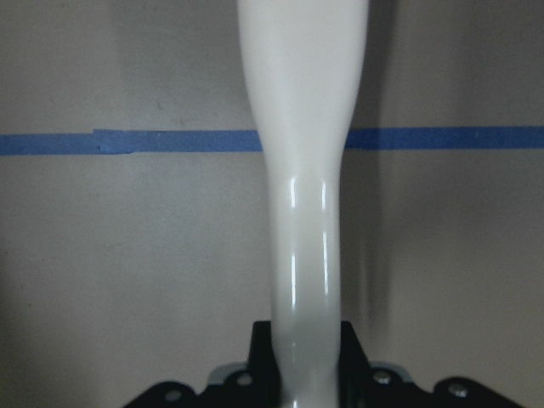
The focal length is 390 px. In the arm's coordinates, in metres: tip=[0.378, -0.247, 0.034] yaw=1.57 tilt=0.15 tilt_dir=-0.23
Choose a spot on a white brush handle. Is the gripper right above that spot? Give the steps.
White brush handle: pixel (303, 46)
Spot straight below the gripper: (303, 347)
Error right in the picture ~ 0.000 m
Error up in the picture ~ 0.113 m
Picture right, in the arm's axes = (cos(yaw), sin(yaw)) = (cos(1.57), sin(1.57)) = (0.001, 1.000)
Picture up, in the arm's axes = (-sin(yaw), cos(yaw)) = (-1.000, 0.001)
Move = error right * picture right + error up * picture up = 0.000 * (0.001, 1.000) + 0.113 * (-1.000, 0.001) = (-0.113, 0.000) m
Goal = tip + move = (0.378, -0.247) + (-0.113, 0.000) = (0.265, -0.247) m
Length of the move = sqrt((-0.113)**2 + 0.000**2) = 0.113 m
Lined up (within 0.02 m)? 0.113 >= 0.02, so no
